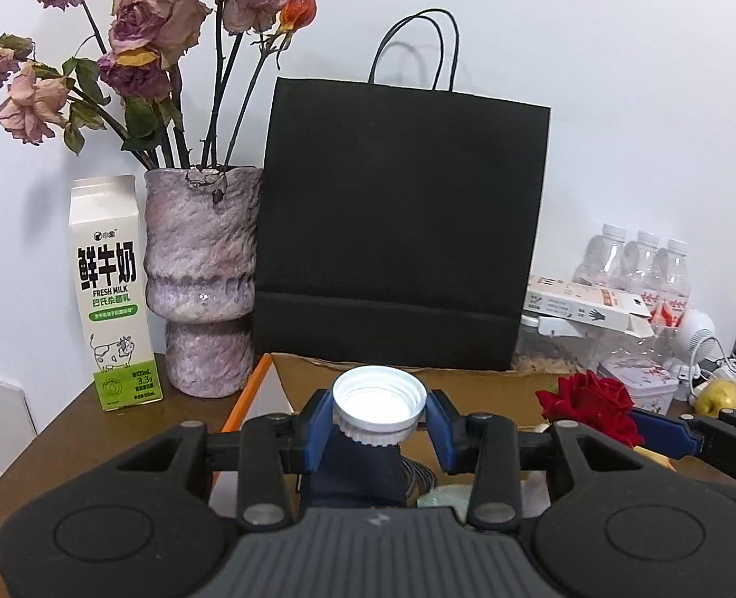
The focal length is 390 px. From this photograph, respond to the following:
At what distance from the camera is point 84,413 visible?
0.327 metres

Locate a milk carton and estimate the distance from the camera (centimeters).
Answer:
[114, 294], 31.9 centimeters

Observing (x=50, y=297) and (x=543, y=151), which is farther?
(x=50, y=297)

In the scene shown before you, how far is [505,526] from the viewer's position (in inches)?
2.16

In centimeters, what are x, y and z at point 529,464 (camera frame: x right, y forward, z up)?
(4.4, 9.4, -4.5)

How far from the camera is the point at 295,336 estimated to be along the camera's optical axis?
0.369 m

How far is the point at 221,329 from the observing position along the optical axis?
38.2 centimetres

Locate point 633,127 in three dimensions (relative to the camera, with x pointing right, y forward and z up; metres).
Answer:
(0.353, 0.400, 0.231)

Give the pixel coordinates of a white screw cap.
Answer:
[379, 405]

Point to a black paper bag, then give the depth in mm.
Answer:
(404, 225), 341 mm

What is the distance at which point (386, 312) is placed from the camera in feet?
1.186

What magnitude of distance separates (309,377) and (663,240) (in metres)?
0.512

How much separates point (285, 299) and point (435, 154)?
0.188 meters

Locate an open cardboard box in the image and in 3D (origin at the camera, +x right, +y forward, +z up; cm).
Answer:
(467, 384), at (9.7, 36.9, -8.3)

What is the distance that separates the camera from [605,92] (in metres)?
0.389

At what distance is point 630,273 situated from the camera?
440 millimetres

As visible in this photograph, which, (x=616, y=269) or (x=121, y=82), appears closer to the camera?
(x=121, y=82)

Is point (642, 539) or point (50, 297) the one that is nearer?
point (642, 539)

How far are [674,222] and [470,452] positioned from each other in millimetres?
556

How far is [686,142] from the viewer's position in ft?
1.305

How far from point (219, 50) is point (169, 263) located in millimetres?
196
